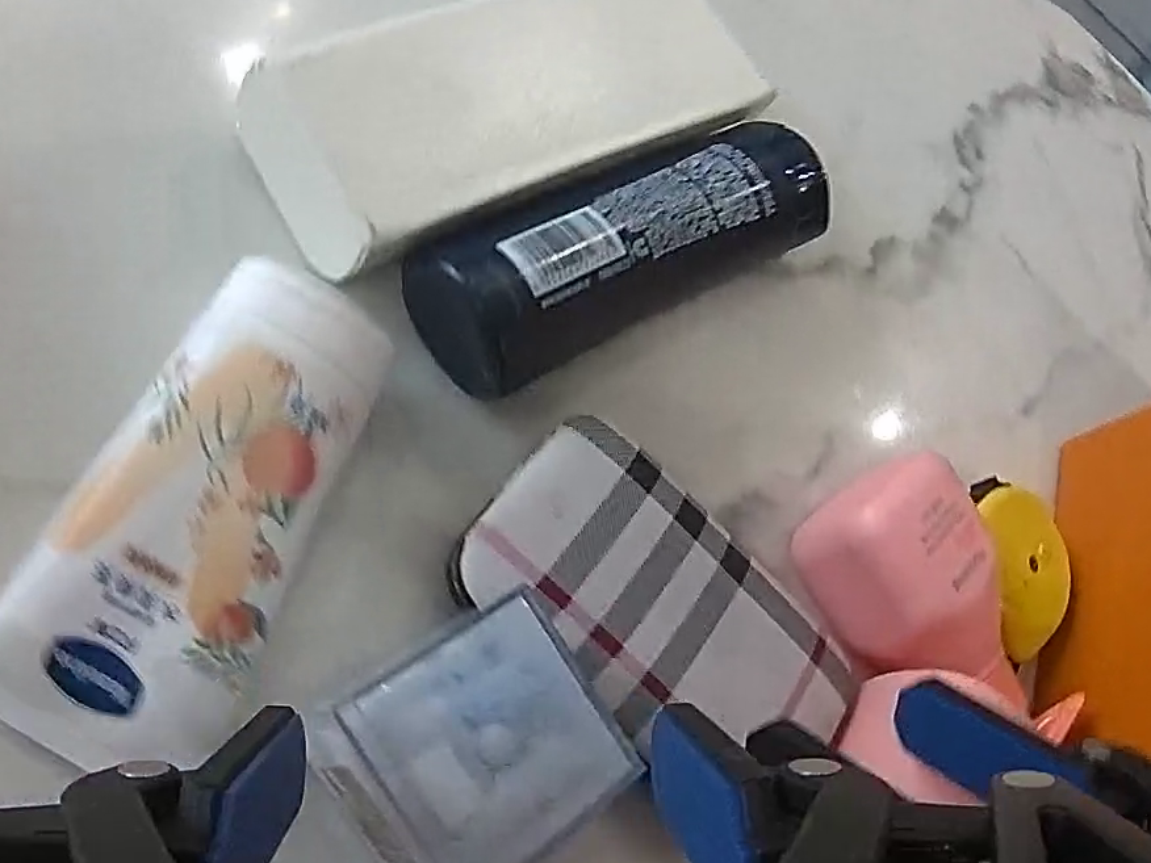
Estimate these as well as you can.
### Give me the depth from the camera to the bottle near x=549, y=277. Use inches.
approximately 8.7 inches

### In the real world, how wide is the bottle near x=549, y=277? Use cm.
approximately 3.9 centimetres

